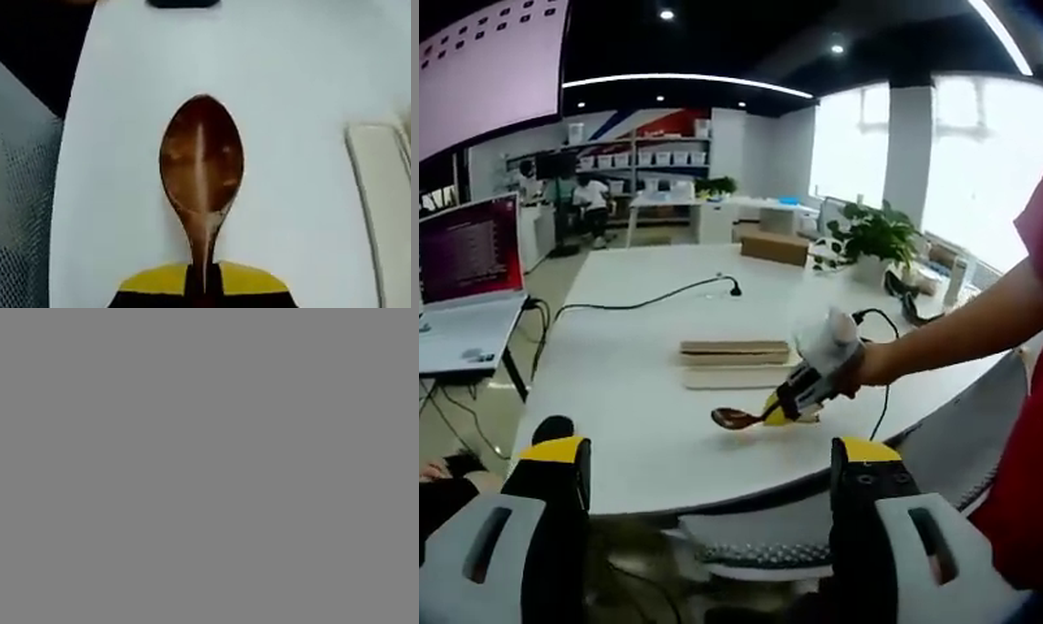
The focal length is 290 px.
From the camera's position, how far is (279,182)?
19.0 centimetres

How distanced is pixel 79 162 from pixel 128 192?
45 mm

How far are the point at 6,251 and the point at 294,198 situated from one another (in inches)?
7.71

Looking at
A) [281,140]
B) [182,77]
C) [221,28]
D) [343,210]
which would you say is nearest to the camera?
[343,210]

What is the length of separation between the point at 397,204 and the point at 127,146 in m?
0.202

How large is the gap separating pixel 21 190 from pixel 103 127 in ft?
0.266

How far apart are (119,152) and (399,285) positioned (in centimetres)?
21.3

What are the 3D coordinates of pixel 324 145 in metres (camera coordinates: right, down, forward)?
(0.089, -0.006, 0.208)

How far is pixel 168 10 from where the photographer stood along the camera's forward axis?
1.059 ft

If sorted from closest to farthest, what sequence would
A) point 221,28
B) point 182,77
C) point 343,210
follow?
1. point 343,210
2. point 182,77
3. point 221,28

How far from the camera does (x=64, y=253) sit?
159 mm

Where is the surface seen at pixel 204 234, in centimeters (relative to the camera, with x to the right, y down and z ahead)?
(0.0, 3.5, 12.4)

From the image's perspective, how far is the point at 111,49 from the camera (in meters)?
0.277

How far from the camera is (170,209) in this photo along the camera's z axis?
180 mm

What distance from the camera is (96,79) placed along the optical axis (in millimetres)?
248

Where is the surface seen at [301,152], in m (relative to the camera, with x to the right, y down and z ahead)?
(0.070, -0.001, 0.205)

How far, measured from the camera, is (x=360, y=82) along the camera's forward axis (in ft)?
0.823

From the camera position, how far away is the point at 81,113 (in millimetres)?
225

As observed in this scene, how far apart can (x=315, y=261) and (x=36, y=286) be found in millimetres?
185

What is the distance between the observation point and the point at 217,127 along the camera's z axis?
0.461ft

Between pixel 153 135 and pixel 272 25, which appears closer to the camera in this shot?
pixel 153 135

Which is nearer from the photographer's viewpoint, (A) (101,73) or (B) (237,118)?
(B) (237,118)

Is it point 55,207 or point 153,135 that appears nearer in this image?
point 55,207
